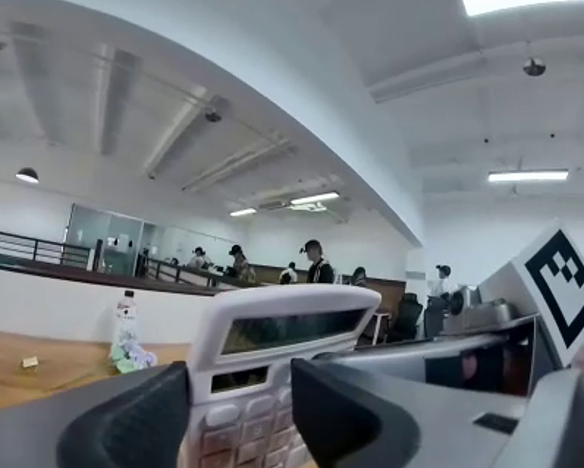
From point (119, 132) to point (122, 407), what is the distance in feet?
17.074

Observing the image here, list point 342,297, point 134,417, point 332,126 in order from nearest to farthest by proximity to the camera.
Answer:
point 134,417, point 342,297, point 332,126

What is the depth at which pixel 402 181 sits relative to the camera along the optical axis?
3.171 metres

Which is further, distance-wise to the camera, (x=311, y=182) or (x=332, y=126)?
(x=311, y=182)

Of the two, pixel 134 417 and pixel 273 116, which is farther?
pixel 273 116

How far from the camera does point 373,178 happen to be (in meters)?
2.328

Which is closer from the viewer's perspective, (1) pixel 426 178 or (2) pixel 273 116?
(2) pixel 273 116

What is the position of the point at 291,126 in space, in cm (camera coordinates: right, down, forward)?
(1.6, -72.9, 146.7)

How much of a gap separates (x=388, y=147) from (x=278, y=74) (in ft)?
6.407

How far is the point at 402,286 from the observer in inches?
170.68

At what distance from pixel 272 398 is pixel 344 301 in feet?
0.188

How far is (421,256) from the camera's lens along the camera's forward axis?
417.4 centimetres

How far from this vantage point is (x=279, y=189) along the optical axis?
5.157 m

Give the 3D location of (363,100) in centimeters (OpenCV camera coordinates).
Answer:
(83.5, -147.1, 233.7)

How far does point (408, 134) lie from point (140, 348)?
386.1 centimetres

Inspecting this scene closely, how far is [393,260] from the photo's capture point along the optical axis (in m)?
4.530

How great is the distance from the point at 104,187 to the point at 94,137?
1.178 m

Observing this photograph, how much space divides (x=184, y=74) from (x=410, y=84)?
7.919 ft

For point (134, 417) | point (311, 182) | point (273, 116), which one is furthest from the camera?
point (311, 182)

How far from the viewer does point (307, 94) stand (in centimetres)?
155.2

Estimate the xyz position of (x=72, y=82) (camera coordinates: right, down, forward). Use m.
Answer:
(-3.139, -2.511, 2.007)

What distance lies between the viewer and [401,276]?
14.346 ft

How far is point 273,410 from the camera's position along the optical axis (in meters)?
0.089
